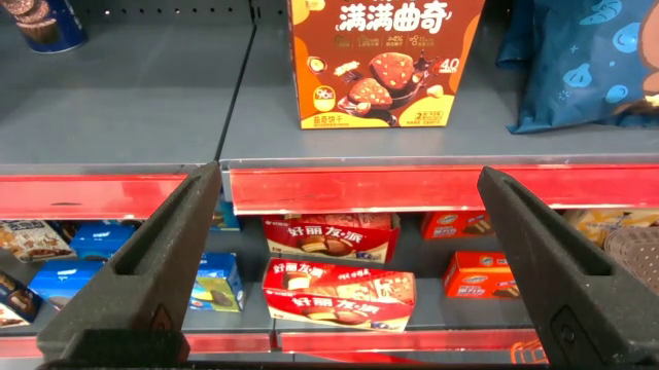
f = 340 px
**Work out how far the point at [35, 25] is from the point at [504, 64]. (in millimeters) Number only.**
563

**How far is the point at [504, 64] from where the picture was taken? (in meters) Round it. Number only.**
0.39

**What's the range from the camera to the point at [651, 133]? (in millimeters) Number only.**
298

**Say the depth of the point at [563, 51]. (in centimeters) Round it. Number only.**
27

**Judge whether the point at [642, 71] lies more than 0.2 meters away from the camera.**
Yes

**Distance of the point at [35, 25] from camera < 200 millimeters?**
No

